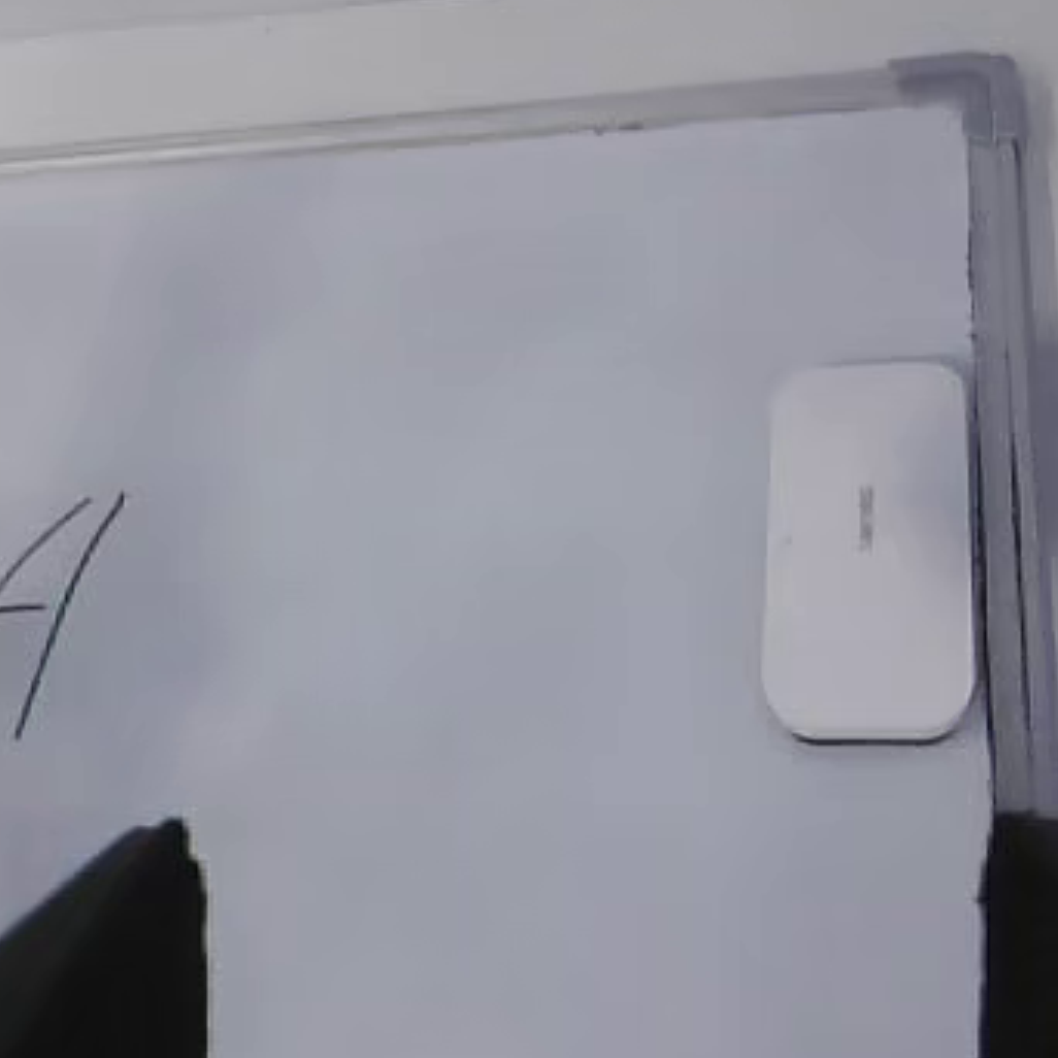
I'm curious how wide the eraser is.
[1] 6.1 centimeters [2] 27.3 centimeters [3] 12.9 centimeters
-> [1] 6.1 centimeters
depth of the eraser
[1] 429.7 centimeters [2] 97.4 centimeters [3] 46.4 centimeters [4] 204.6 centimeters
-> [3] 46.4 centimeters
